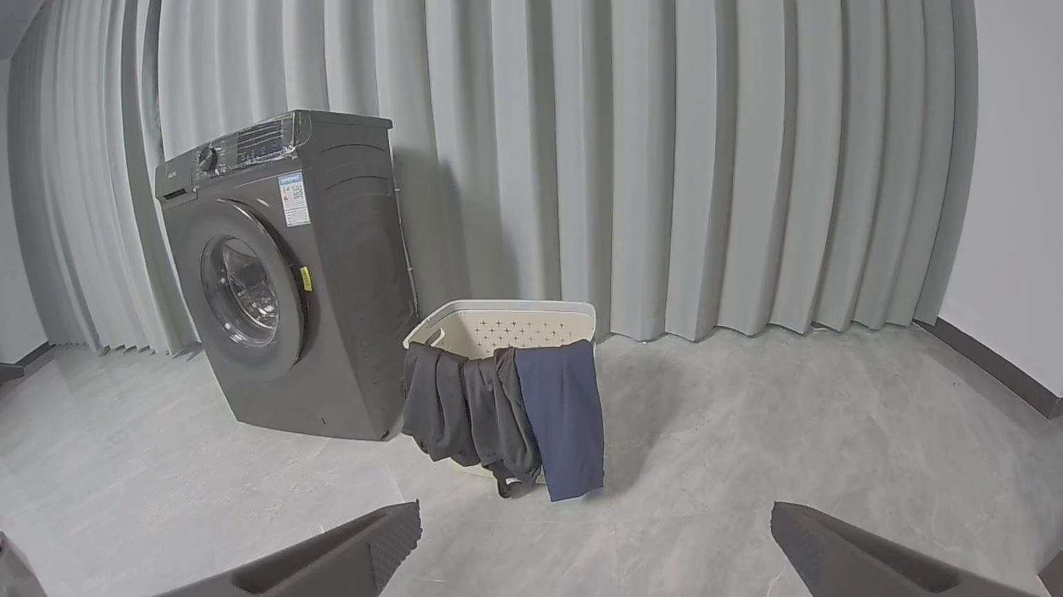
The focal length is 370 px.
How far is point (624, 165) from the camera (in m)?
1.171
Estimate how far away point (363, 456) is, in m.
0.861
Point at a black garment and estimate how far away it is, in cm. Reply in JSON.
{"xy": [465, 410], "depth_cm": 65.4}
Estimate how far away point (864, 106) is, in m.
1.035
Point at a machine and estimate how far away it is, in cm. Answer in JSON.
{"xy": [280, 216], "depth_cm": 64.3}
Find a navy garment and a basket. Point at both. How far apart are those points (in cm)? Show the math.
Navy garment: pixel (560, 395), depth: about 61.8 cm
Basket: pixel (470, 327), depth: about 91.4 cm
Difference across the image: about 27.3 cm
Depth difference = 91.4 - 61.8 = 29.6 cm
Total distance = sqrt(difference across the image^2 + depth difference^2) = sqrt(27.3^2 + 29.6^2) = 40.3 cm
